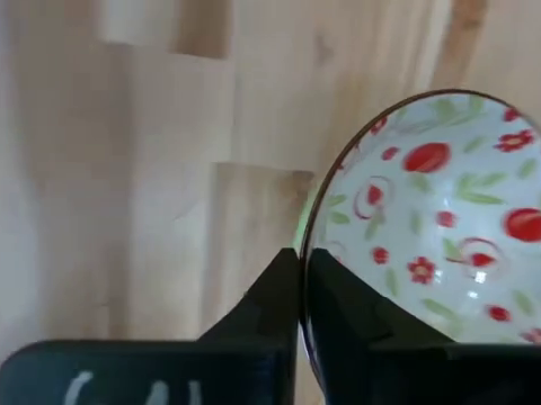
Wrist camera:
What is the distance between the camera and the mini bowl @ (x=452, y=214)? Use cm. 15.1 cm
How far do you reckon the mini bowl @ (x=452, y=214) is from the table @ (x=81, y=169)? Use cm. 15.4 cm
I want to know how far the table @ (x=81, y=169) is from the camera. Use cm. 14.8 cm
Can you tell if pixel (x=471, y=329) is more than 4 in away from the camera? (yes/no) Yes
